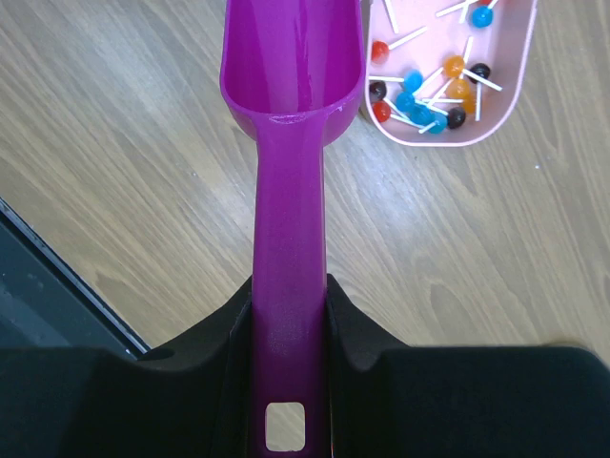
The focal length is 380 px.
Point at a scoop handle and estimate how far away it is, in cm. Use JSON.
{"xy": [289, 277], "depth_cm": 11.0}
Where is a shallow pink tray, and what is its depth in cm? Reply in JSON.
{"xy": [500, 45], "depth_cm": 25.4}
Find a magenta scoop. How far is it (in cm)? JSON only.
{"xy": [293, 59], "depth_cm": 18.0}
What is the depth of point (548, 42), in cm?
26.9
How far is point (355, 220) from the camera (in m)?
0.314
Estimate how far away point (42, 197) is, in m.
0.291
